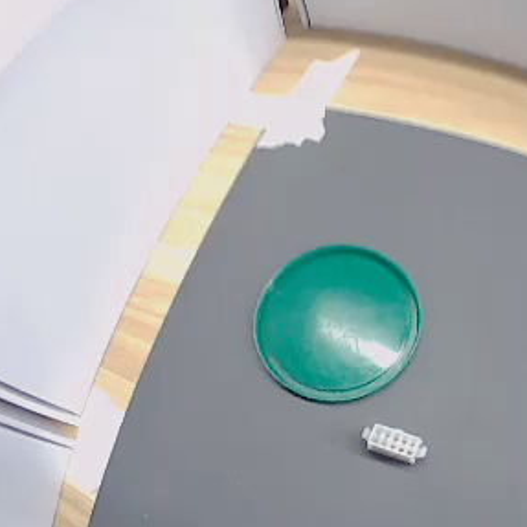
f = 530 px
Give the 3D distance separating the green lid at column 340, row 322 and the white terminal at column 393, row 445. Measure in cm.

7.5

